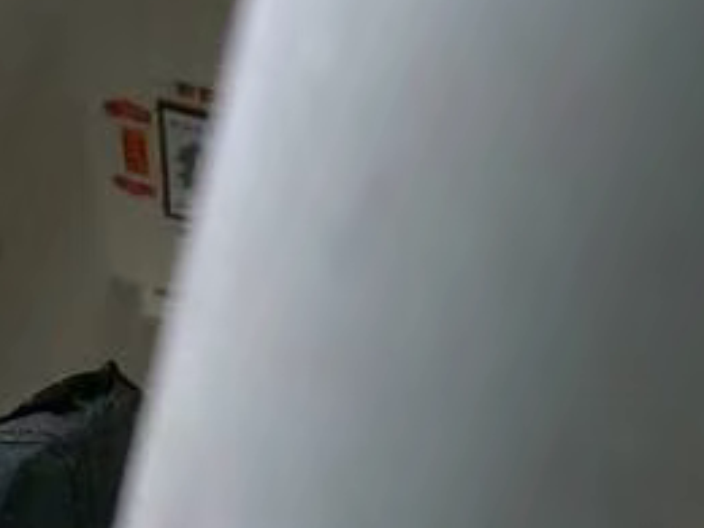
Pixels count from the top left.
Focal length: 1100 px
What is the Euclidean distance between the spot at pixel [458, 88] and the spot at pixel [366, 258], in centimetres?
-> 1.2 cm
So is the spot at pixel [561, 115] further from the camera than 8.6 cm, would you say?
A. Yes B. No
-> B
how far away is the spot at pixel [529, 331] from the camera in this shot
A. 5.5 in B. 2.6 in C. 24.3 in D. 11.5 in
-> B
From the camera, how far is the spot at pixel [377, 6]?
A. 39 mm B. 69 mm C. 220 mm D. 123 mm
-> B
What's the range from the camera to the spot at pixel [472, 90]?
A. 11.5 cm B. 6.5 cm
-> B
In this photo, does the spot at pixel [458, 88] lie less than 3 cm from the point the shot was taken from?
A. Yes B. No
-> B
